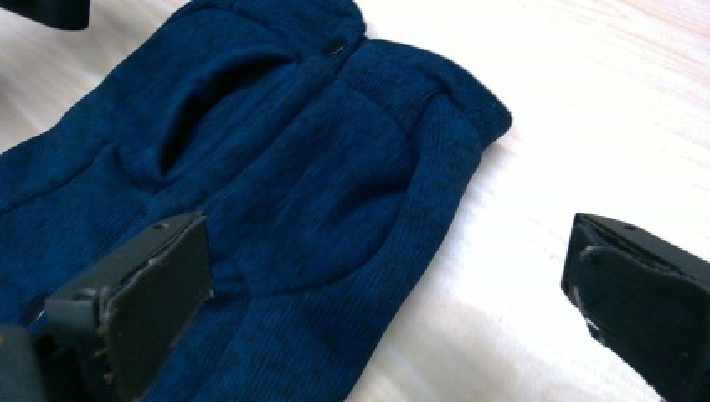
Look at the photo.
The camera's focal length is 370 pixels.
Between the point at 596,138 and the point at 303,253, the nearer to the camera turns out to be the point at 303,253.
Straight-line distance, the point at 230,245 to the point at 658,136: 18 cm.
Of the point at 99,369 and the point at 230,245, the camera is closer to the point at 99,369.
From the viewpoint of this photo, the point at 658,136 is 16 cm away.
